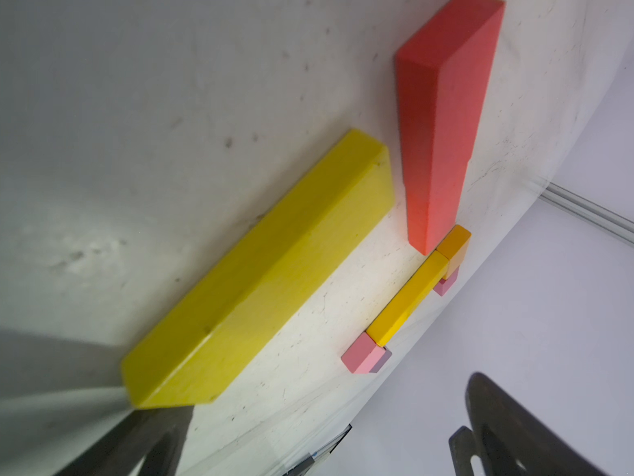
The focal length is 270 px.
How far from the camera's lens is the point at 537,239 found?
0.629 m

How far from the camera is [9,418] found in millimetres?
66

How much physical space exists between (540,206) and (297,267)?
802 millimetres

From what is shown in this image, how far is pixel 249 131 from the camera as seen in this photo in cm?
6.2

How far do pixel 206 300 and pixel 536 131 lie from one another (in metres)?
0.306

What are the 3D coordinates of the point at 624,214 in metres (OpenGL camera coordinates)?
(0.681, 0.048, -0.564)

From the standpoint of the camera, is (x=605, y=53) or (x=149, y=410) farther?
(x=605, y=53)

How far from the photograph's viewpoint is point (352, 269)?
5.60 inches

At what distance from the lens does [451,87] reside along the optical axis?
77 mm

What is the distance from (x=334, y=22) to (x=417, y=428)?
74.3 centimetres

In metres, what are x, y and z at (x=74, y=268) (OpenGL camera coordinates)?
(-0.047, -0.005, -0.056)

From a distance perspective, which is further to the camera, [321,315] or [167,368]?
[321,315]

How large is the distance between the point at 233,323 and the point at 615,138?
71.3 cm

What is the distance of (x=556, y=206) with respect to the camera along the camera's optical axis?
63.5 centimetres

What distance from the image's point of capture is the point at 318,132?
7.5 cm

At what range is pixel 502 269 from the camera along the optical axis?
2.082 ft

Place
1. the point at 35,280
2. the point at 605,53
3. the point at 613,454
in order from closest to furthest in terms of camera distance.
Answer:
1. the point at 35,280
2. the point at 605,53
3. the point at 613,454
